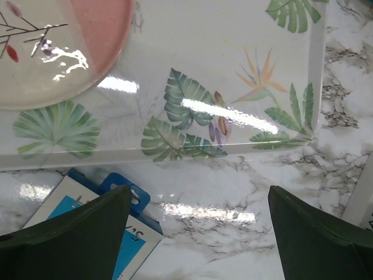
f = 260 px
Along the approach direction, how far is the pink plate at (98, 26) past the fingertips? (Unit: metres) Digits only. 0.159
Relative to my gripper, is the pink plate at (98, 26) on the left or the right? left
